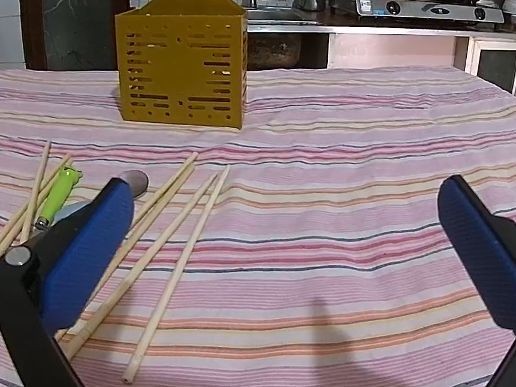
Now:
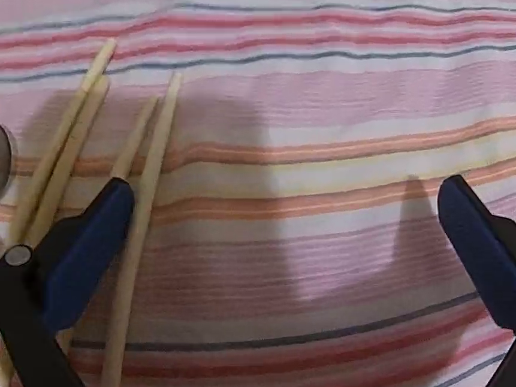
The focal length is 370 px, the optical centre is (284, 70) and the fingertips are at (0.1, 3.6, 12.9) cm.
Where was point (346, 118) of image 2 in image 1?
[301, 182]
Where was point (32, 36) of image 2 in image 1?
[151, 149]
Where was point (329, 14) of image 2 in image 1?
[297, 148]
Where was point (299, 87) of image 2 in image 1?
[281, 172]
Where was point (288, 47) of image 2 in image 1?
[277, 159]
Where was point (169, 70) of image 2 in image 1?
[223, 165]
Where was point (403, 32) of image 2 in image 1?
[334, 155]
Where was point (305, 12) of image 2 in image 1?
[286, 148]
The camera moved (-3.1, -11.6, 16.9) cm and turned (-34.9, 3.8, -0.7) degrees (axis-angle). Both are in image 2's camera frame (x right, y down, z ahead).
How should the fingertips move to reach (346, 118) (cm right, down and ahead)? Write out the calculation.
Match in image 1: (301, 182)
Lens distortion: small
With the camera's turn undone = (301, 182) rotated by (34.9, -3.8, 0.7) degrees = (276, -51)
Shift in y = -51 - 118 = -169 px
Pixels from centre = -51 - 70 = -121 px
Depth = (focal length * move down - pixels from centre * move ahead) / shift = (370 * (-11.6) - (-121) * 16.9) / (-169) = (-4292 - (-2044.9)) / (-169) = -2247.1 / (-169) = 13.3 cm
Right of the camera = (x - centre x) * depth / focal length = (346 - 284) * 13.3 / 370 = 2.2 cm
Down from the camera = (y - centre y) * depth / focal length = (118 - 70) * 13.3 / 370 = 1.7 cm
From the fingertips = (right, down, depth) - fingertips = (2.2, 1.7, 13.3) - (0.1, 3.6, 12.9) = (2.1, -1.9, 0.4) cm
Between the fingers? maybe
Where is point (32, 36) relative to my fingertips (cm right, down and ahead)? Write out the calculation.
Match in image 1: (151, 149)
Lens distortion: too large to triangulate
Depth by eye ~ 15.3 cm
Right of the camera ~ -12.5 cm
Down from the camera ~ -1.7 cm
From the fingertips = (right, down, depth) - fingertips = (-12.5, -1.7, 15.3) - (0.1, 3.6, 12.9) = (-12.6, -5.3, 2.4) cm
Between the fingers? no
